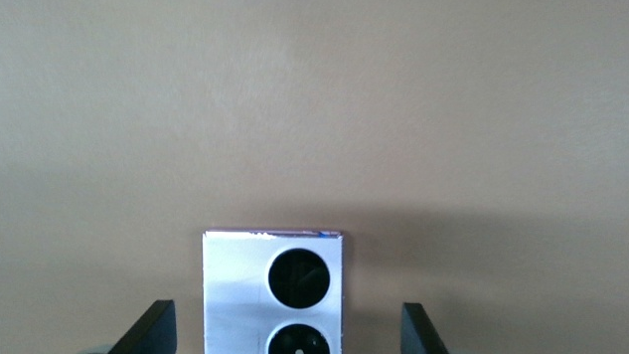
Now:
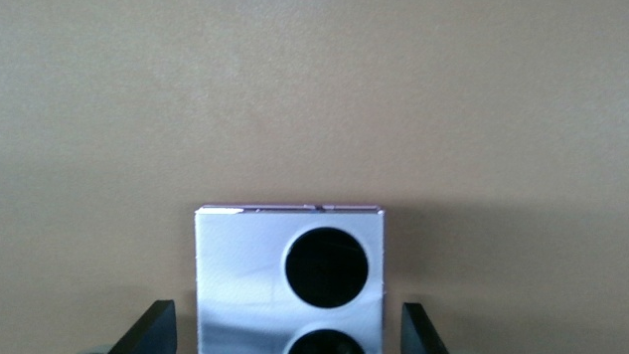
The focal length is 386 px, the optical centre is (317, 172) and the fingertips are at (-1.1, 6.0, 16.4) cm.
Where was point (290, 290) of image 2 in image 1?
[272, 294]
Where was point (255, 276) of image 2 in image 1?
[246, 284]
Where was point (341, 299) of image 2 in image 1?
[309, 302]
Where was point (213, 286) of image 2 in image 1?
[215, 290]
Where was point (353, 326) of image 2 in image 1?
[318, 322]
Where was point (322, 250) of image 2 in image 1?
[296, 264]
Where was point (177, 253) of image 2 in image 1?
[182, 253]
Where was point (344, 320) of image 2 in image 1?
[312, 318]
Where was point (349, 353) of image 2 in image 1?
[315, 342]
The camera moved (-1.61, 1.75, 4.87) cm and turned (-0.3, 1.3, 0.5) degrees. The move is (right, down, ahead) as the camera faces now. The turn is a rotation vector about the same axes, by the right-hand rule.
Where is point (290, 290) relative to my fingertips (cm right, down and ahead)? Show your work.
Match in image 1: (272, 294)
Lens distortion: small
Without the rotation = (272, 294) rotated by (0.3, -1.3, -0.5) degrees = (264, 293)
Disparity in x = 264 - 290 = -26 px
Pixels from centre = 264 - 317 = -53 px
Depth = (focal length * move right - pixels from centre * move ahead) / disparity = (386 * (-1.61) - (-53) * 4.87) / (-26) = (-621.46 - (-258.11)) / (-26) = -363.35 / (-26) = 14.0 cm
Right of the camera = (x - centre x) * depth / focal length = (290 - 317) * 14.0 / 386 = -1.0 cm
Down from the camera = (y - centre y) * depth / focal length = (290 - 172) * 14.0 / 386 = 4.3 cm
Offset = (right, down, depth) - fingertips = (-1.0, 4.3, 14.0) - (-1.1, 6.0, 16.4) = (0.1, -1.7, -2.4) cm
If I closed now, would that point be between the fingertips? no
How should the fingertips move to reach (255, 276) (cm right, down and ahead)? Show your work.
Match in image 1: (246, 284)
Lens distortion: small
Without the rotation = (246, 284) rotated by (0.3, -1.3, -0.5) degrees = (238, 283)
Disparity in x = 238 - 255 = -17 px
Pixels from centre = 238 - 317 = -79 px
Depth = (focal length * move right - pixels from centre * move ahead) / disparity = (386 * (-1.61) - (-79) * 4.87) / (-17) = (-621.46 - (-384.73)) / (-17) = -236.73 / (-17) = 13.9 cm
Right of the camera = (x - centre x) * depth / focal length = (255 - 317) * 13.9 / 386 = -2.2 cm
Down from the camera = (y - centre y) * depth / focal length = (276 - 172) * 13.9 / 386 = 3.7 cm
Offset = (right, down, depth) - fingertips = (-2.2, 3.7, 13.9) - (-1.1, 6.0, 16.4) = (-1.1, -2.3, -2.5) cm
If I closed now, would that point be between the fingertips? no
